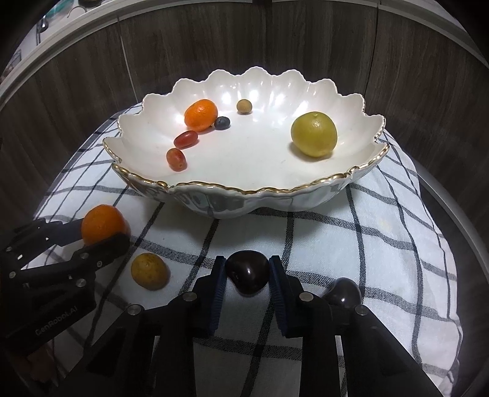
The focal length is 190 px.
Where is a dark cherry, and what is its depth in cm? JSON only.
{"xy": [247, 267], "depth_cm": 10.6}
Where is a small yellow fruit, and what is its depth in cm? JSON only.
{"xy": [150, 272], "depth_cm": 10.6}
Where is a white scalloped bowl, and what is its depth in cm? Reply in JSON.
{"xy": [248, 165], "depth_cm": 18.2}
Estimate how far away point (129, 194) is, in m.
0.18
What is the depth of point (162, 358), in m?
0.04
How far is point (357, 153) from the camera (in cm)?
14.3
